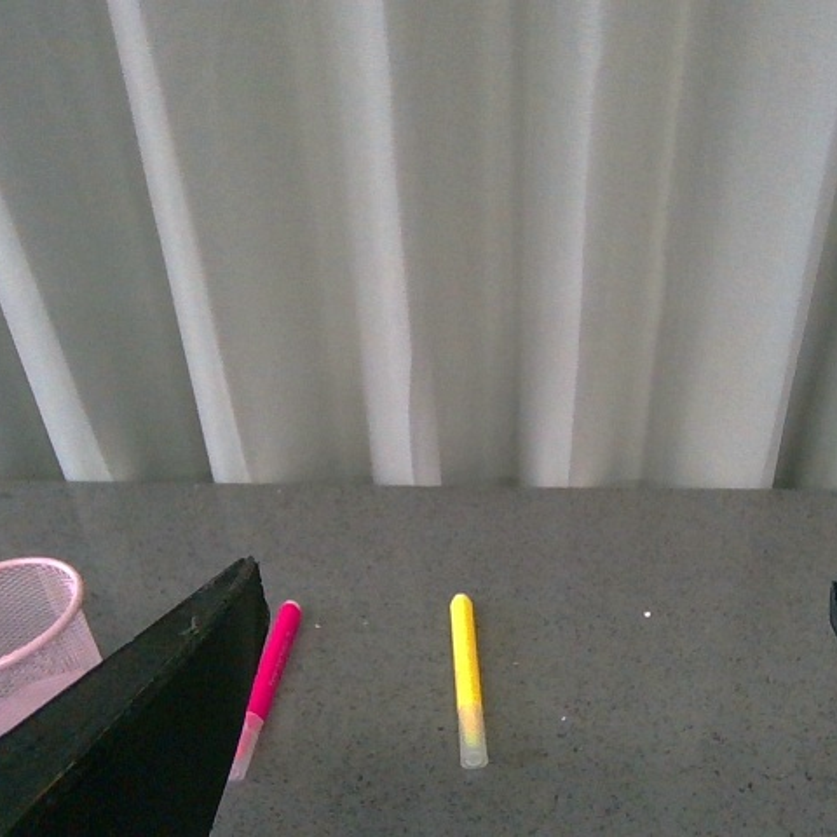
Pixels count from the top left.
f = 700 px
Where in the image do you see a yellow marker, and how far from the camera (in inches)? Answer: (x=468, y=679), 17.1 in
